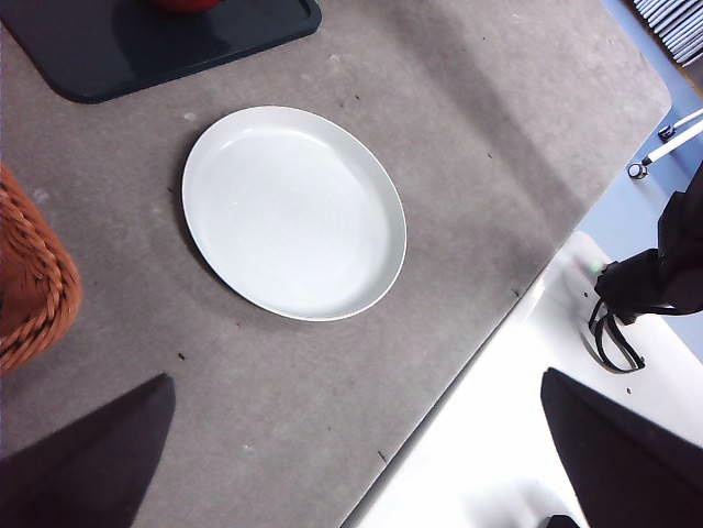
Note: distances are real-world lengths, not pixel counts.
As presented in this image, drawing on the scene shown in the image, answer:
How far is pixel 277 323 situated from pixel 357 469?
0.385 ft

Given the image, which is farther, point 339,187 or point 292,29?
point 292,29

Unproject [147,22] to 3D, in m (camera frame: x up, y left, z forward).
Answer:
(0.195, 0.171, 0.404)

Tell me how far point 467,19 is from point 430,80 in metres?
0.149

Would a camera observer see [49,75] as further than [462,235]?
No

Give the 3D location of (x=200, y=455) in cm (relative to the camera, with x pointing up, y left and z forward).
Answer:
(-11.8, 9.8, 31.0)

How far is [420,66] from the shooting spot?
559 mm

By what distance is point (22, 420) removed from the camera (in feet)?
0.900

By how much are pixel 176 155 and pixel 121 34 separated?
106 mm

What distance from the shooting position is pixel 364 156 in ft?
1.460

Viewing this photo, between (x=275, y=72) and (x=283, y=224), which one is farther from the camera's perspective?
(x=275, y=72)

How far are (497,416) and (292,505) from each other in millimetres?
192

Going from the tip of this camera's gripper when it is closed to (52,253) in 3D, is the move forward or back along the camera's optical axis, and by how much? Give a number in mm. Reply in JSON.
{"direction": "forward", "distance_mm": 131}

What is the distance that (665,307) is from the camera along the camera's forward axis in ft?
1.624

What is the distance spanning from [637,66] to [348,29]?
0.575 meters

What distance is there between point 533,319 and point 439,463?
0.184 m

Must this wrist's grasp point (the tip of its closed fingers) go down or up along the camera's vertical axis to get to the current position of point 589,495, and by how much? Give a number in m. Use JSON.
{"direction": "down", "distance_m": 0.017}

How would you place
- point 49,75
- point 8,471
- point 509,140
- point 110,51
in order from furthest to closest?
point 509,140 > point 110,51 > point 49,75 > point 8,471

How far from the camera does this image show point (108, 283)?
1.053 feet

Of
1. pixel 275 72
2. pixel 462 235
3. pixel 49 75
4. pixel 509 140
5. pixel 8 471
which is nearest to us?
pixel 8 471

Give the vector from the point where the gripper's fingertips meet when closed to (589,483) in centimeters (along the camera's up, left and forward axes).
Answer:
(-1.4, -4.5, -2.2)

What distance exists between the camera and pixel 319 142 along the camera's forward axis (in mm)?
438

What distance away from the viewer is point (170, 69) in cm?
39.6

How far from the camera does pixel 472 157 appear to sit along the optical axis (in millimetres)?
544

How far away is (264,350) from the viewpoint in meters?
0.353

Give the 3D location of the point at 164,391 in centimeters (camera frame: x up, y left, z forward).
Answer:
(-3.0, 4.6, 11.7)

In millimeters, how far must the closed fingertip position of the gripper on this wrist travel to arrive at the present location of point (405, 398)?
281
